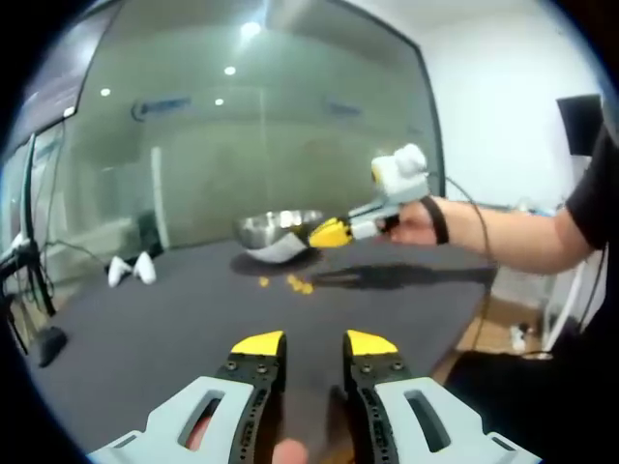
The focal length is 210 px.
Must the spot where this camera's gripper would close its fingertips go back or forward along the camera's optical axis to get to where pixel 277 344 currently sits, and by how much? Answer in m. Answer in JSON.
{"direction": "back", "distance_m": 0.035}

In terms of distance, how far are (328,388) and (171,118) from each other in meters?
0.83

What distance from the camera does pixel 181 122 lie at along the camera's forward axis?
1.715 ft

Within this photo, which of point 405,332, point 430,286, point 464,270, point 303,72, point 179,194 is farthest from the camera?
point 303,72

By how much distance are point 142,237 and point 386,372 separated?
31.49 inches

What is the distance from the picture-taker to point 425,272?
0.31 metres

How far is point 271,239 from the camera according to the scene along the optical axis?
1.130ft

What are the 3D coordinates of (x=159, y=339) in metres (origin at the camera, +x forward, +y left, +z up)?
(0.170, 0.192, -0.128)

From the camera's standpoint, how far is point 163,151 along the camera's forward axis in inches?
20.38

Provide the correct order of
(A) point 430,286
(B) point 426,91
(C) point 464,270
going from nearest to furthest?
(A) point 430,286, (C) point 464,270, (B) point 426,91

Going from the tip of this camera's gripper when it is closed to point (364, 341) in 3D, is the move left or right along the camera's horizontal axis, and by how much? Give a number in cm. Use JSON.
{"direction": "right", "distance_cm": 2.8}

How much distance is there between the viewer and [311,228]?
364mm

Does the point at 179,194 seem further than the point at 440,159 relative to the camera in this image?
No

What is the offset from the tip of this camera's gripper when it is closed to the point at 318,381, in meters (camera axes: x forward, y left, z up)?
(0.015, -0.005, -0.071)

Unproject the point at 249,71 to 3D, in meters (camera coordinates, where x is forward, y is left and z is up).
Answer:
(0.588, 0.266, 0.650)

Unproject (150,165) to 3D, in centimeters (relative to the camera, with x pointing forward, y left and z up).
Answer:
(50.2, 56.8, 23.7)

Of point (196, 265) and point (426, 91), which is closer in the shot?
point (196, 265)

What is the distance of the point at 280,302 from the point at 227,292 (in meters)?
0.10

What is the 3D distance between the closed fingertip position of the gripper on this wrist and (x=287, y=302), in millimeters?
154

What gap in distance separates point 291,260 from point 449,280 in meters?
0.31

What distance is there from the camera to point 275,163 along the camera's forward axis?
2.416ft

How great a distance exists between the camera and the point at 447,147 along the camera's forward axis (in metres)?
1.14

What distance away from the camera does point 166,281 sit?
0.33 meters

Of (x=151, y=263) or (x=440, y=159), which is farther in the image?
(x=440, y=159)

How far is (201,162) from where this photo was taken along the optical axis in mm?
603

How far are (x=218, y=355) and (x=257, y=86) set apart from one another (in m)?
0.85

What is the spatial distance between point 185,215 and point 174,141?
0.27m
